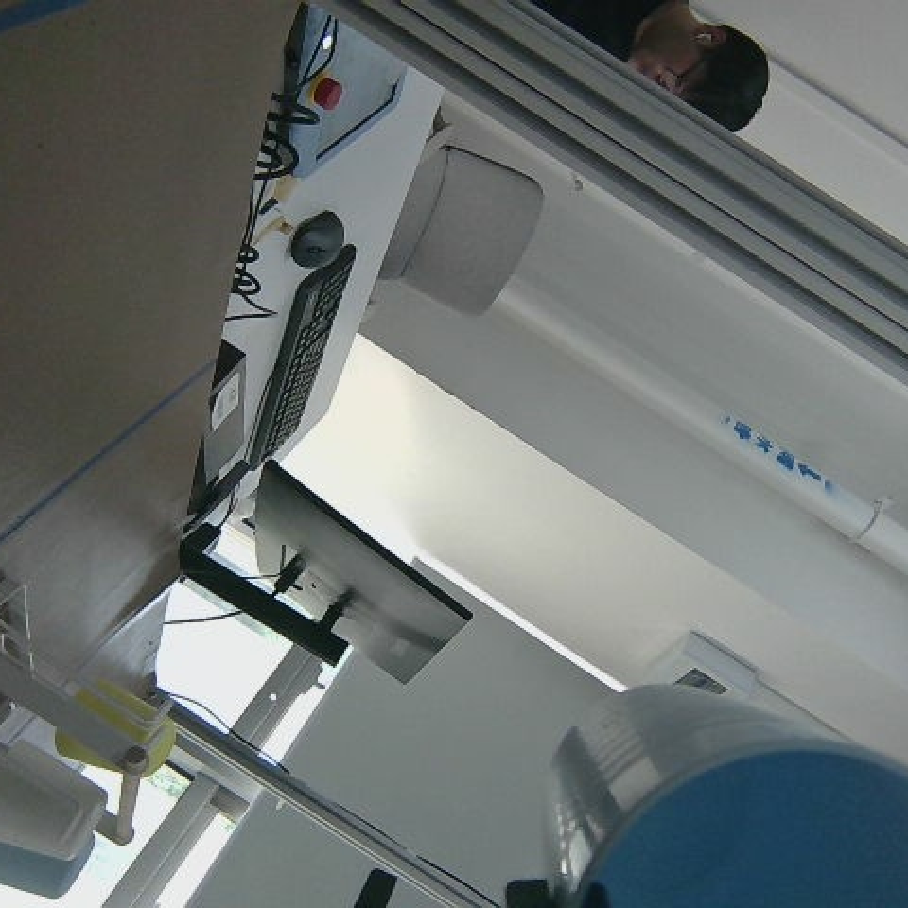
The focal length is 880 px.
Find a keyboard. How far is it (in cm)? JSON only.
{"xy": [316, 297], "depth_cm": 127.2}
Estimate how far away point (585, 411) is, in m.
2.578
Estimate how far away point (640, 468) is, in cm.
253.9
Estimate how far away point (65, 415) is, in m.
0.620
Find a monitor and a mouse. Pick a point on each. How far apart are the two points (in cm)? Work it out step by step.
Monitor: pixel (398, 615), depth ≈ 117.7 cm
Mouse: pixel (316, 241), depth ≈ 112.0 cm
Offset in the image plane ≈ 49.7 cm
Depth offset = 117.7 - 112.0 = 5.7 cm
Distance = √(offset in the image plane² + depth offset²) = √(49.7² + 5.7²) = 50.0 cm
